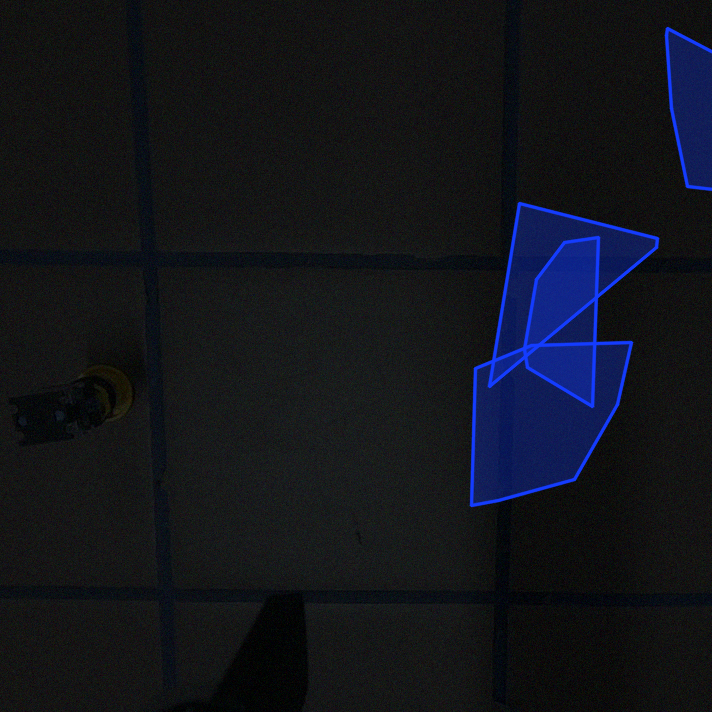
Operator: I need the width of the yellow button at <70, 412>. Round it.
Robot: approx. 3 cm
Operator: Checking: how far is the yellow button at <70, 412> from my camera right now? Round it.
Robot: approx. 40 cm
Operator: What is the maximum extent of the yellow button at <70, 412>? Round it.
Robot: approx. 8 cm
